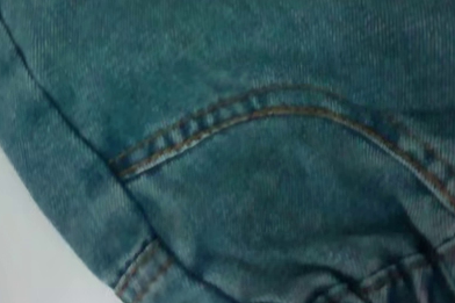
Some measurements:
teleop here, will the pocket @ (287, 190) fit between the pads at 6 inches open?
Yes.
Tell me the distance from the viewpoint to the pocket @ (287, 190). Tell me briefly.
Seen from the camera, the pocket @ (287, 190) lies at a depth of 11.0 inches.
